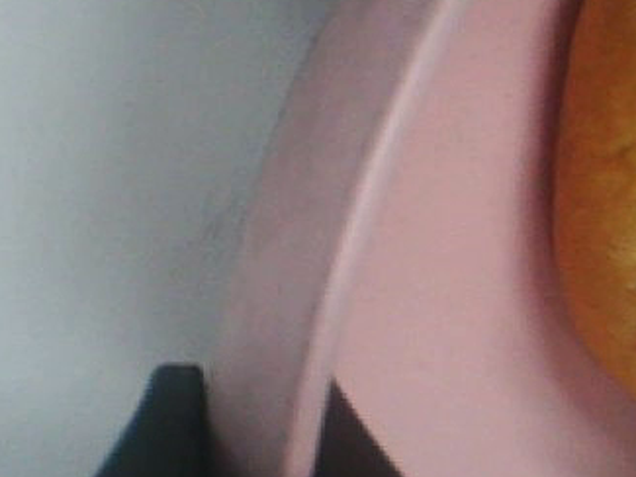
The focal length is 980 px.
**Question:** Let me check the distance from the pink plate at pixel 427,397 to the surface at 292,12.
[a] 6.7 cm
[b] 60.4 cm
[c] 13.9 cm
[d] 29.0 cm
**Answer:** c

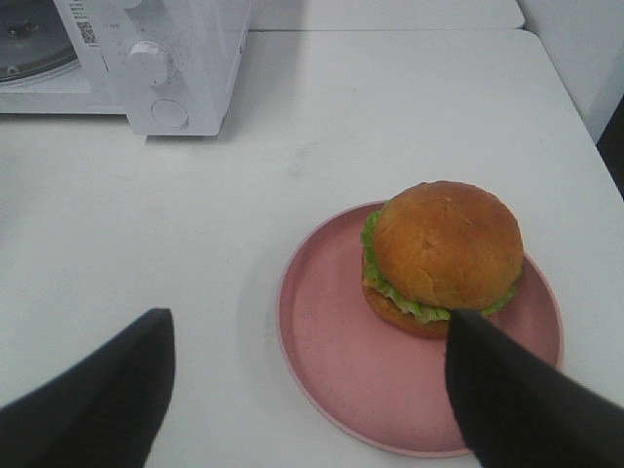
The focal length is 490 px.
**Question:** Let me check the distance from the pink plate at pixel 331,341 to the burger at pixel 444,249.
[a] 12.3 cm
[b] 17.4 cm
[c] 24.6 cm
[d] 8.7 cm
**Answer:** a

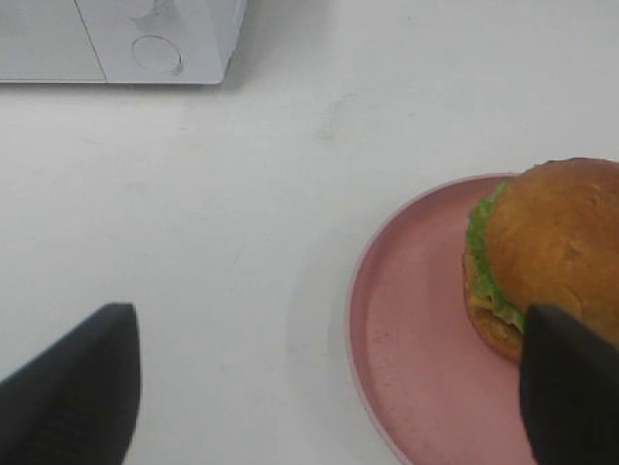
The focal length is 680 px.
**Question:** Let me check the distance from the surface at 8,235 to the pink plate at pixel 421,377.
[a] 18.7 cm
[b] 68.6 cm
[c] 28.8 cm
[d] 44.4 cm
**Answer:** c

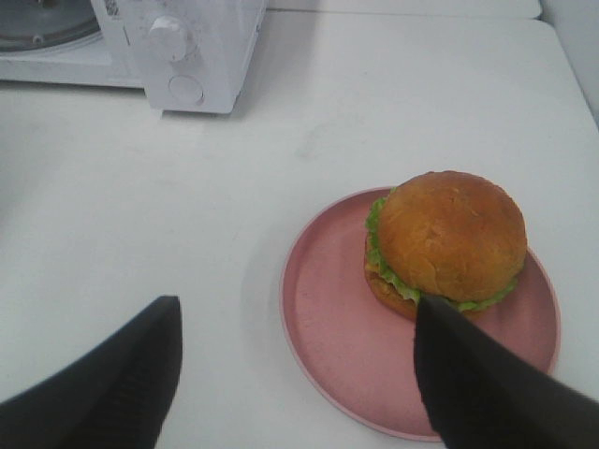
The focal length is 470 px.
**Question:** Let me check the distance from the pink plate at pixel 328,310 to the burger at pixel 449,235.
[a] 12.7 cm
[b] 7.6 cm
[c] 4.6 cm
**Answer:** a

